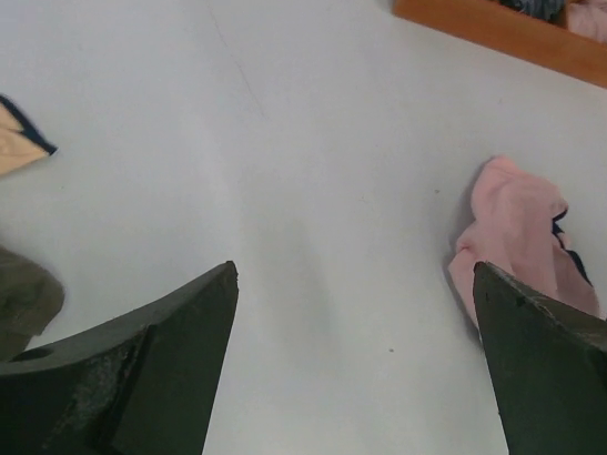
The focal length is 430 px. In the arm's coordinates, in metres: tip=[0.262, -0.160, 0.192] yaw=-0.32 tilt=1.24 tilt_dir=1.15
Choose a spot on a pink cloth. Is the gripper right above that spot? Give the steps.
Pink cloth: at (516, 204)
Where the gripper would land: (286, 328)
Gap right in the image ≈ 0.205 m
Gap up in the image ≈ 0.114 m
Image right, in the arm's axes = (cos(yaw), sin(yaw)) = (cos(-0.32), sin(-0.32)) = (0.949, -0.315)
Image up, in the arm's axes = (-sin(yaw), cos(yaw)) = (0.315, 0.949)
Move = gap right × image right + gap up × image up = 0.205 × (0.949, -0.315) + 0.114 × (0.315, 0.949) = (0.230, 0.044) m
Target = tip + move = (0.262, -0.160) + (0.230, 0.044) = (0.492, -0.116) m
Distance to move = √(0.230² + 0.044²) = 0.234 m
Lined up (within 0.02 m)? 0.234 ≥ 0.02, so no
